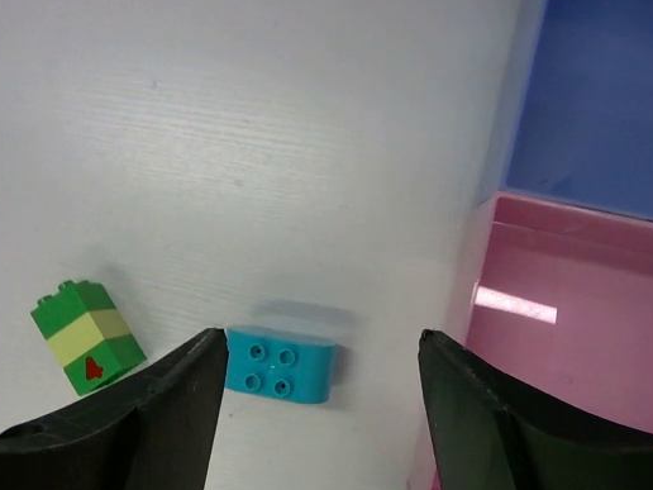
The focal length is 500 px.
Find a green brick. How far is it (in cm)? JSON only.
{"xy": [79, 298], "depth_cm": 28.3}
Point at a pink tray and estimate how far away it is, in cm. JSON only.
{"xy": [601, 309], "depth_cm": 27.6}
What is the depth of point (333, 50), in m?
0.30
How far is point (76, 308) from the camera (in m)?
0.28
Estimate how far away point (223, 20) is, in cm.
30.8
